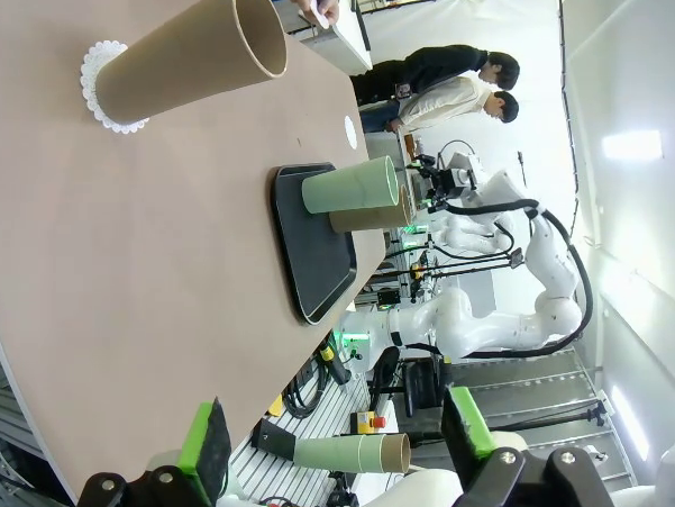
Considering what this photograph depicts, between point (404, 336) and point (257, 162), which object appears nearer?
point (257, 162)

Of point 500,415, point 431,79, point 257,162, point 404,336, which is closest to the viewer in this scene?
point 257,162

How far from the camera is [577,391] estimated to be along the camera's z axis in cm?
379.3

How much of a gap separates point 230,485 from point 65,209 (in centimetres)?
51.9

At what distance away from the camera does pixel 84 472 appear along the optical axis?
9.17 inches

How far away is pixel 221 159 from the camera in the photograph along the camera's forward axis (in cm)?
48.2

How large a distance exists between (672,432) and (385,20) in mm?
4065

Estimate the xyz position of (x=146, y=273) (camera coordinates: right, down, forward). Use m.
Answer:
(-0.173, 0.018, 0.342)

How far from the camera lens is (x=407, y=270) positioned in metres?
2.581

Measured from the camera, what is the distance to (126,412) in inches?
11.40

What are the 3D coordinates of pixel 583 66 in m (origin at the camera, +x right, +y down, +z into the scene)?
(2.417, -1.859, 3.206)

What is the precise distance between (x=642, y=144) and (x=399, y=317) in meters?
2.893

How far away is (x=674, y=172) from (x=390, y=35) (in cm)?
238.3

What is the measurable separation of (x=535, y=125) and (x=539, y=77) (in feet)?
1.317

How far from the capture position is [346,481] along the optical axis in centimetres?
101.6

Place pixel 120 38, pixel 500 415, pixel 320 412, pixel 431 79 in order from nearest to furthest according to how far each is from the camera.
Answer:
pixel 120 38, pixel 320 412, pixel 431 79, pixel 500 415

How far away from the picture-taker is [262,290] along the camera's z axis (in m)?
0.539

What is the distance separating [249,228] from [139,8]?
0.310 m

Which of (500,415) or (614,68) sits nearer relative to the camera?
(614,68)

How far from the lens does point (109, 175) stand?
0.309 m

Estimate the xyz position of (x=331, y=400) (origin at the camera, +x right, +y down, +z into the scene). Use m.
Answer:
(-0.016, 0.401, 1.063)

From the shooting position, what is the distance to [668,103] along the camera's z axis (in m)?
2.083

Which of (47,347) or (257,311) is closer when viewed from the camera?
(47,347)
